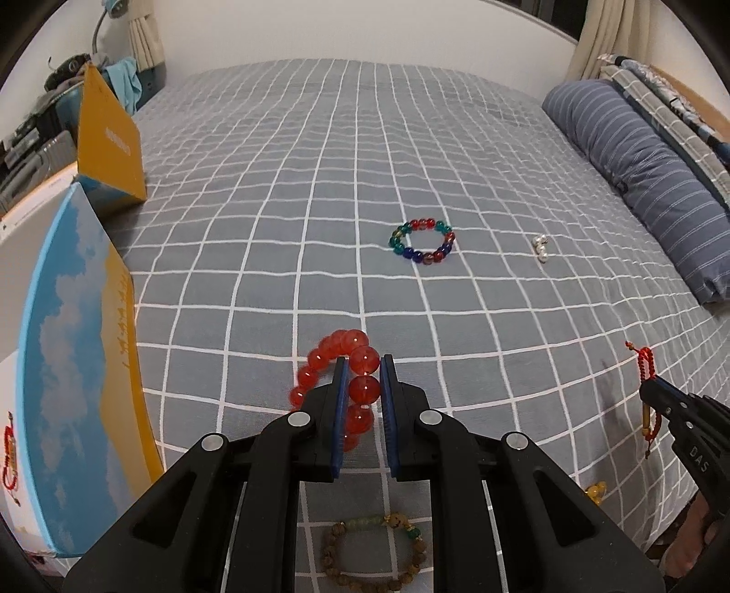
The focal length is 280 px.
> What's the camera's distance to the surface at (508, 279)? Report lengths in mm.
236 mm
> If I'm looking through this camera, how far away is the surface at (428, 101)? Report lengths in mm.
598 mm
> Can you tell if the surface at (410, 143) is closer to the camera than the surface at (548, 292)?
no
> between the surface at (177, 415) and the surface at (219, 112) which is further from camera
the surface at (219, 112)
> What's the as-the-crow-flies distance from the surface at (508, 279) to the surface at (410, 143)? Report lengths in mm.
311 mm
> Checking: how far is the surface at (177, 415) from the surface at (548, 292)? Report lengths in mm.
326 mm
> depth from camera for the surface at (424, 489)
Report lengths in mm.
137 mm
